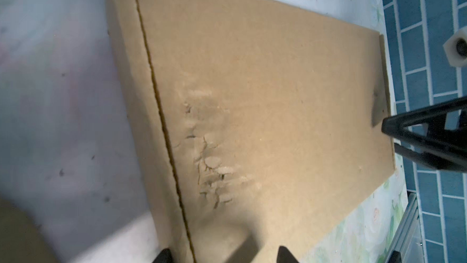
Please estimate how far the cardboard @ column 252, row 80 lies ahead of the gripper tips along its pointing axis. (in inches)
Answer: Approx. 2.0 in
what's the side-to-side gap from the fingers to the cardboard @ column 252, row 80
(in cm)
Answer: Right by 1.9 cm
